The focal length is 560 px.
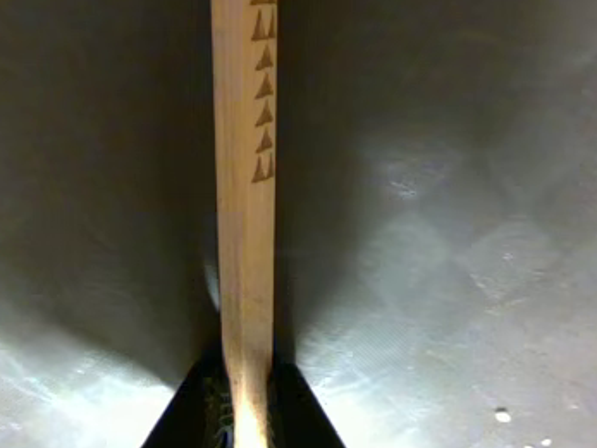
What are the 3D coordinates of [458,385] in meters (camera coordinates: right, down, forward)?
(0.028, 0.028, 0.102)

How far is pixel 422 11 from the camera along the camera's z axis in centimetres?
7.1

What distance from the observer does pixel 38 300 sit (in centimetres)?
8.2

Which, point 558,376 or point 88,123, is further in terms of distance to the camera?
point 558,376

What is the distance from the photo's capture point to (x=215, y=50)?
0.07 m

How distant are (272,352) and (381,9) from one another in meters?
0.06

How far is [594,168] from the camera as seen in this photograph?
0.09 meters

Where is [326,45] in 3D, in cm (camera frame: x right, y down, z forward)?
(0.3, -2.3, 7.1)

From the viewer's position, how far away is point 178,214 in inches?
3.11

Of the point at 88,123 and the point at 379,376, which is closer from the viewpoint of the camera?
the point at 88,123

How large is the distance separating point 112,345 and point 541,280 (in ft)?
0.23

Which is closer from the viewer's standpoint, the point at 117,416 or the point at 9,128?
the point at 9,128

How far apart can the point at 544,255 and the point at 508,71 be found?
0.103ft

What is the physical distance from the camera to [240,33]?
0.07m

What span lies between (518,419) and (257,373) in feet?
0.17

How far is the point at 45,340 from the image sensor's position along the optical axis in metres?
0.09

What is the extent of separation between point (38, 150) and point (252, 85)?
30 mm

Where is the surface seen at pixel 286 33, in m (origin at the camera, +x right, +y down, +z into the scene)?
(-0.002, -0.024, 0.070)

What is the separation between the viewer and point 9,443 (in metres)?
0.10

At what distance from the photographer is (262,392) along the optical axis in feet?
0.31

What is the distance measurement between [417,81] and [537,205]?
0.03 m
